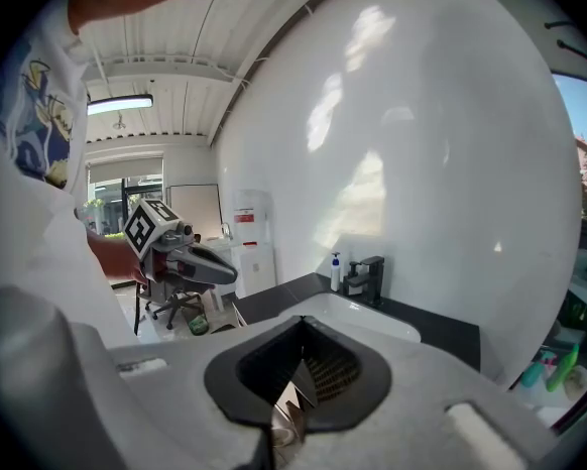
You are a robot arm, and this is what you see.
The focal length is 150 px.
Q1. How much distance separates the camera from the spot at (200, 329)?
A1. 120.1cm

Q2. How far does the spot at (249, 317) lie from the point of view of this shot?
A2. 49.1cm

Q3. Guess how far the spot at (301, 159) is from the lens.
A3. 83.3cm

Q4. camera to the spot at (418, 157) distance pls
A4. 38.0cm

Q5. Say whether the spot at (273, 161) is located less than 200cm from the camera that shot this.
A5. yep

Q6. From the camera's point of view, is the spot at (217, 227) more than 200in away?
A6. nope

